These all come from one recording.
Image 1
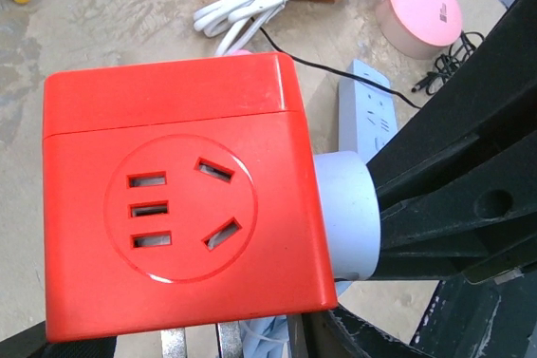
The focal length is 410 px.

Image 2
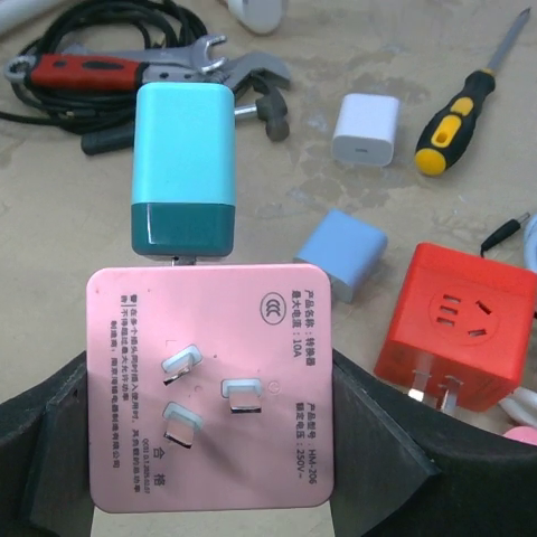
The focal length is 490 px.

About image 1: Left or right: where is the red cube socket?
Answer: Left
